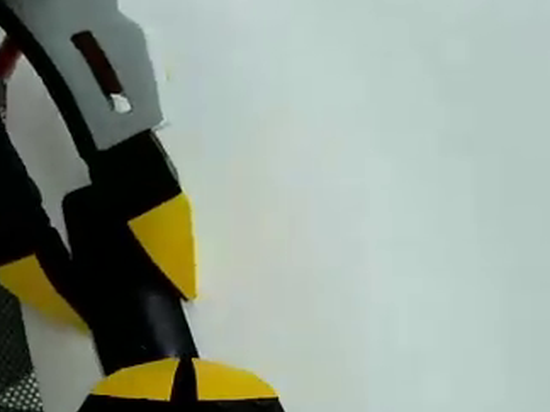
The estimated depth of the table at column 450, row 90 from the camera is 185 mm.
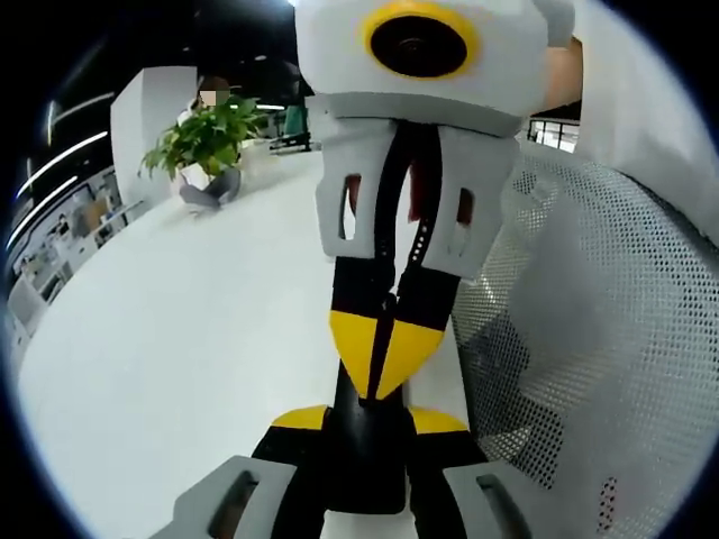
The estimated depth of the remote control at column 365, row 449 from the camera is 90 mm.
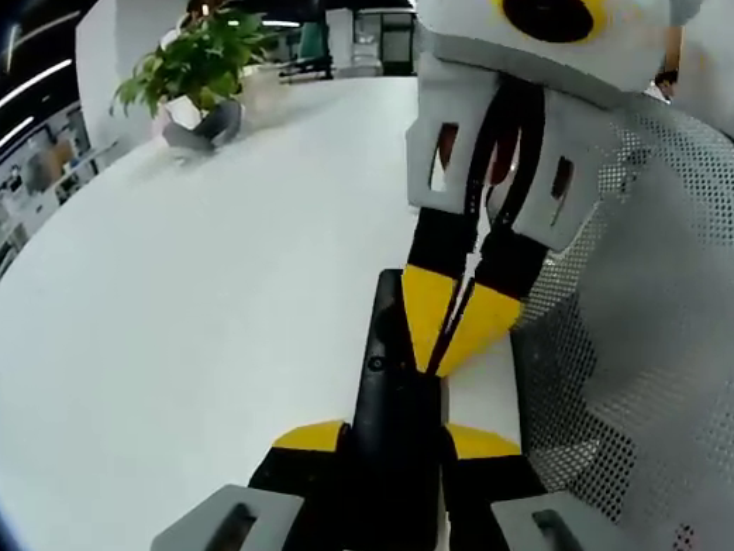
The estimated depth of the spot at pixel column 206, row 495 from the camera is 102 mm.
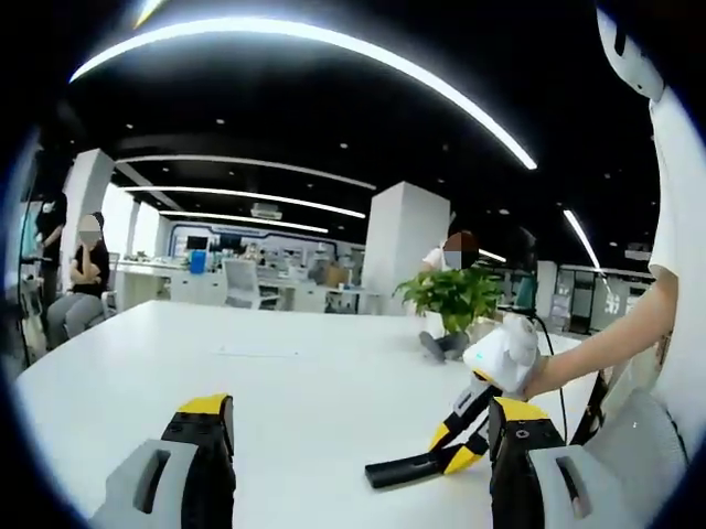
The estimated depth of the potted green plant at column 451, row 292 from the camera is 722 mm.
